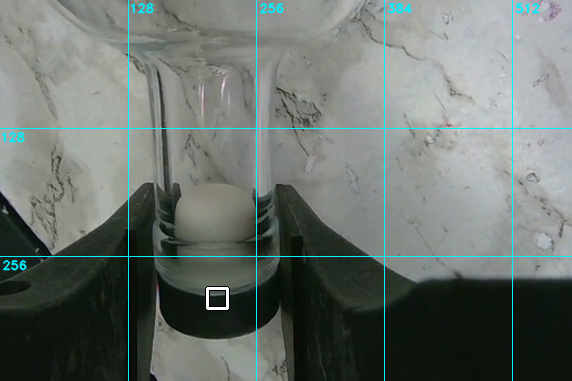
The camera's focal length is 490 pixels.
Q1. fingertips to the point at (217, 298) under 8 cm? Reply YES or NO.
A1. YES

